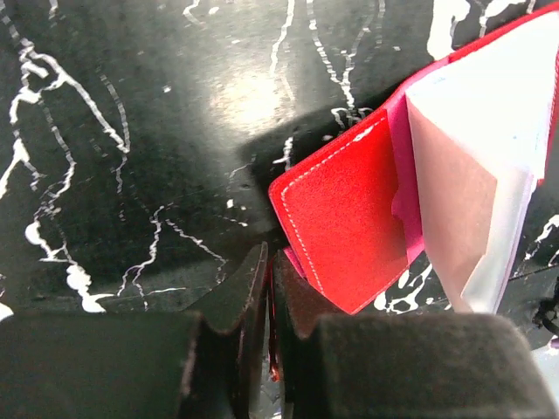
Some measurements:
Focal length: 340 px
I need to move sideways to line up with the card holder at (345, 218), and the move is 3.3 cm right.
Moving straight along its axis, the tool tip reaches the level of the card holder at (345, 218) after 1.2 cm.
